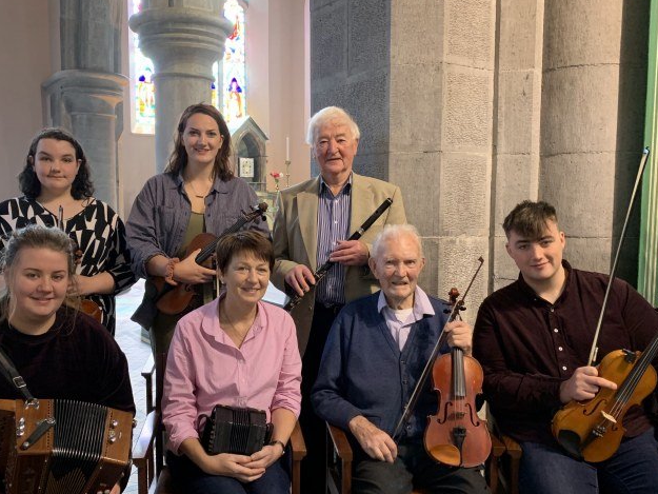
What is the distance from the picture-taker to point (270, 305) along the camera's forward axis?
2286 mm

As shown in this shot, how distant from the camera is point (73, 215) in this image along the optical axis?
2.55 metres

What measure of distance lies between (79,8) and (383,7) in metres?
7.08

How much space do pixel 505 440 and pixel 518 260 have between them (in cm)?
59

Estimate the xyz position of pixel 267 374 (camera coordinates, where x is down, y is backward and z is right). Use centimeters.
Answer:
(41, -216, -20)

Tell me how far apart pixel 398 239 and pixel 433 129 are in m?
0.86

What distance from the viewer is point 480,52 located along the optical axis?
298 centimetres

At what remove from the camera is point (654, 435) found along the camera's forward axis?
210cm

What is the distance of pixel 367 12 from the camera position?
118 inches

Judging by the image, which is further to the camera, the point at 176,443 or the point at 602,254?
the point at 602,254

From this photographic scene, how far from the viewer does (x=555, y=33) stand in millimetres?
3057

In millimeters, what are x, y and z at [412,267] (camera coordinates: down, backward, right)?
(67, -2225, 276)

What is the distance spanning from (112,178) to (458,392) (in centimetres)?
736

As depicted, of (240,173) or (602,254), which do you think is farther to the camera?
(240,173)

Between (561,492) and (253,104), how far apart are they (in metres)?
13.6

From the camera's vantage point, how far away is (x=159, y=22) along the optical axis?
231 inches

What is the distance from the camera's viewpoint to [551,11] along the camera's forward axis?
10.1 ft

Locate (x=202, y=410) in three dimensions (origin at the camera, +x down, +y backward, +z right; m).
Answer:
(0.52, -2.11, -0.40)

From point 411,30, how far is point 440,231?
0.86 metres

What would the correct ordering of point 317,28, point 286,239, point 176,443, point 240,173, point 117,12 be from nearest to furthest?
point 176,443
point 286,239
point 317,28
point 117,12
point 240,173

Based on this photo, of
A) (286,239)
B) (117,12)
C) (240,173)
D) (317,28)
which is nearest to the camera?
(286,239)

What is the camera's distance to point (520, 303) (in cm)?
225
